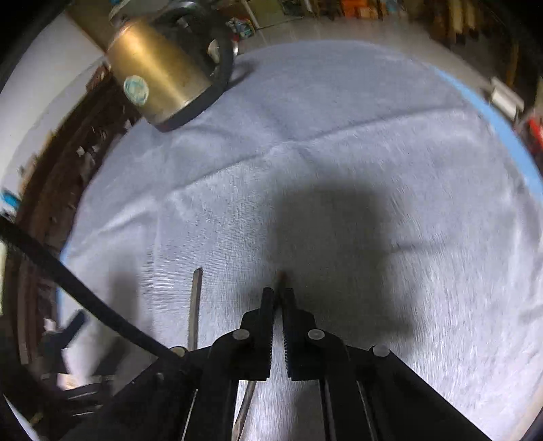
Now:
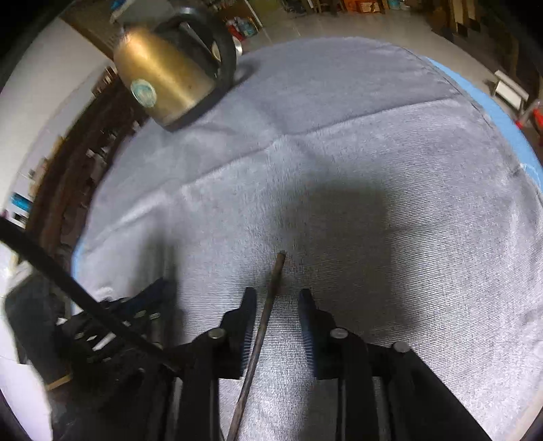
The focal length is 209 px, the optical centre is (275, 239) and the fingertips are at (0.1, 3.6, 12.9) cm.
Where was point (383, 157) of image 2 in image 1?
[391, 168]
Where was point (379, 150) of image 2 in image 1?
[386, 161]
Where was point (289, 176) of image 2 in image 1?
[289, 185]
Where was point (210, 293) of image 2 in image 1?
[204, 311]
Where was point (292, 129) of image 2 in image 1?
[293, 134]
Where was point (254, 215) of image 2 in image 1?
[251, 227]
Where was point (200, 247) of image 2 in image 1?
[191, 259]
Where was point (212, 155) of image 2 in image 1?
[206, 159]
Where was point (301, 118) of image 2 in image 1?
[303, 123]
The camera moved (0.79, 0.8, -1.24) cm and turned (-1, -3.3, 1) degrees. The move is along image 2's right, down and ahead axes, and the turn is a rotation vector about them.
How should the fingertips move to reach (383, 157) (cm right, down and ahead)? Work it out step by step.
In image 1: (391, 168)
Lens distortion: large, but it has little effect on this depth
Corrected for the turn = (391, 168) rotated by (1, 3.3, -1) degrees = (407, 159)
Parallax in x = 407 − 383 = 24 px
Pixels from centre = 407 − 275 = 132 px
Depth = (focal length × move right − pixels from centre × move ahead) ÷ parallax = (209 × 0.79 − 132 × (-1.24)) ÷ 24 = (165.11 − (-163.68)) ÷ 24 = 328.79 ÷ 24 = 13.7 cm
Right of the camera ≈ 8.4 cm
Down from the camera ≈ -6.3 cm
Offset = (right, down, depth) − fingertips = (8.4, -6.3, 13.7) − (0.1, 3.6, 12.9) = (8.3, -9.9, 0.8) cm
If I closed now, would that point be between the fingertips? no
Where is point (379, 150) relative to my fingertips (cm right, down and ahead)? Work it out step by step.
In image 1: (386, 161)
Lens distortion: large, but it has little effect on this depth
Corrected for the turn = (386, 161) rotated by (1, 3.3, -1) degrees = (401, 152)
Parallax in x = 401 − 379 = 22 px
Pixels from centre = 401 − 275 = 126 px
Depth = (focal length × move right − pixels from centre × move ahead) ÷ parallax = (209 × 0.79 − 126 × (-1.24)) ÷ 22 = (165.11 − (-156.24)) ÷ 22 = 321.35 ÷ 22 = 14.6 cm
Right of the camera ≈ 8.6 cm
Down from the camera ≈ -7.3 cm
Offset = (right, down, depth) − fingertips = (8.6, -7.3, 14.6) − (0.1, 3.6, 12.9) = (8.5, -10.9, 1.7) cm
If I closed now, would that point be between the fingertips? no
